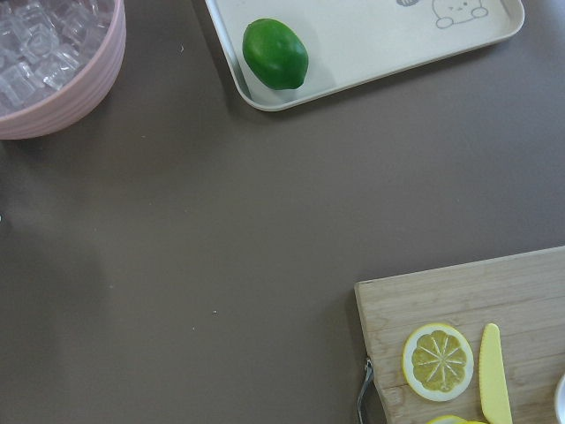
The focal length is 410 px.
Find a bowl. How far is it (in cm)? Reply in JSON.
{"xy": [75, 101], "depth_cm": 30.4}
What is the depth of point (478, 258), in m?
0.37
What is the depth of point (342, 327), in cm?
34.7
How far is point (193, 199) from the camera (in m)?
0.37
